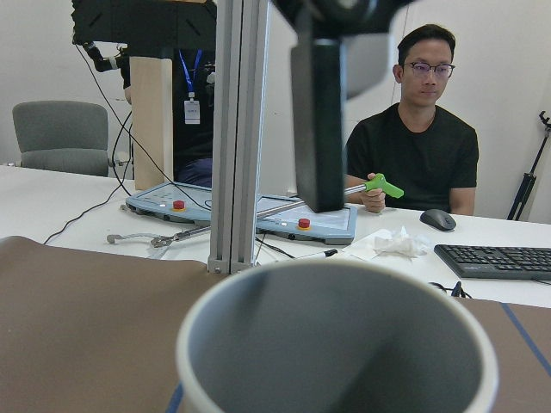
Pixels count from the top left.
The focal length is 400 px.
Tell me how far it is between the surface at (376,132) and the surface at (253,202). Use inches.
40.1
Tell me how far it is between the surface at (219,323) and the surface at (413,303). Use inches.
2.5
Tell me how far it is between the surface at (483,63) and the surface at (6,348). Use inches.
97.6
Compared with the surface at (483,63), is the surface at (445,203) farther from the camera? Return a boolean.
False
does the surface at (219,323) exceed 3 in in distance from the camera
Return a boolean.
True
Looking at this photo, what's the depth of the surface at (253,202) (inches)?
21.6
